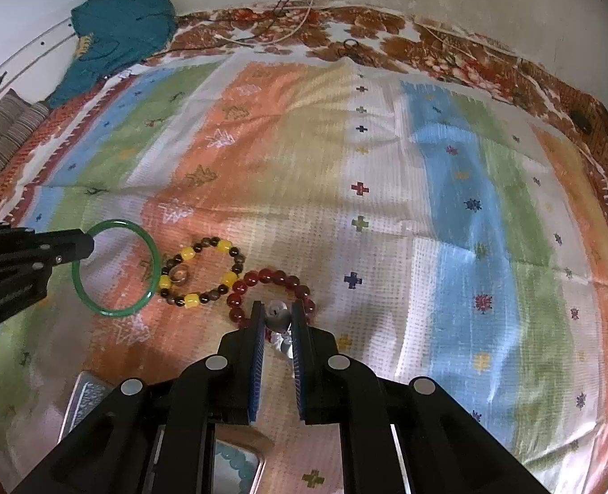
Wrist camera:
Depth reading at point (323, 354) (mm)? 85
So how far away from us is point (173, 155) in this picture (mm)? 330
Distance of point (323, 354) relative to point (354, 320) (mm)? 148
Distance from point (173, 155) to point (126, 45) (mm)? 604
